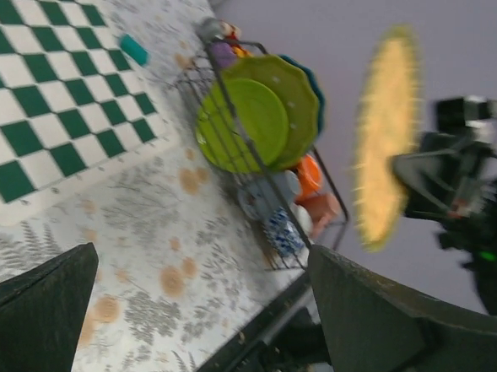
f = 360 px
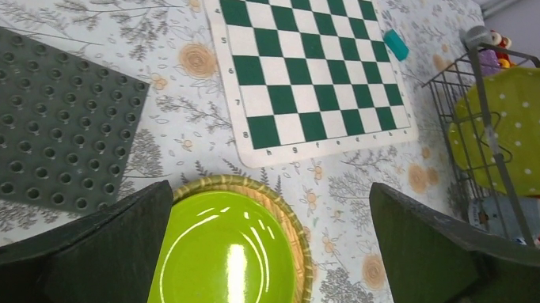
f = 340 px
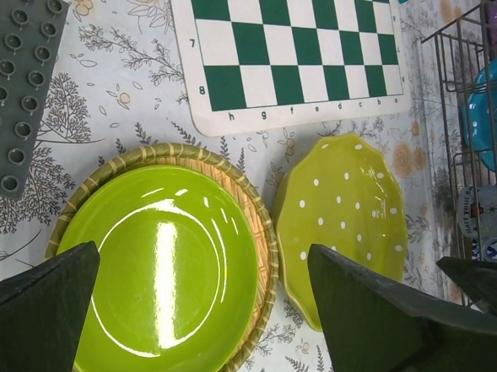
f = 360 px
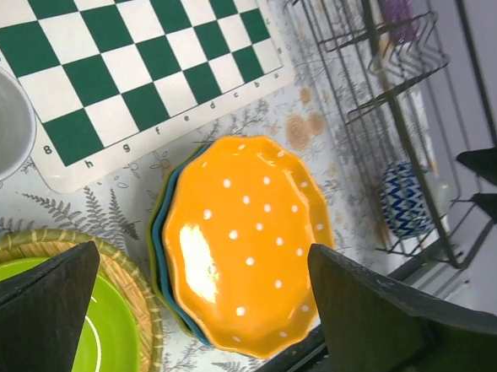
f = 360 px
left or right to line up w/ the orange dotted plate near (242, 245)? right
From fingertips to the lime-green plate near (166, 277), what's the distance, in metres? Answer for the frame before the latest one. 0.109 meters
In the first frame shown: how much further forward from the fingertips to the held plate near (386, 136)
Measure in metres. 0.158 meters
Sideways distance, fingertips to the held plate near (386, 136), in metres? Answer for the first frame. 0.154 meters to the right
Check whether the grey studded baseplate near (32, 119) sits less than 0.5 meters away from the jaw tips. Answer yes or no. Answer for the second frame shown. yes
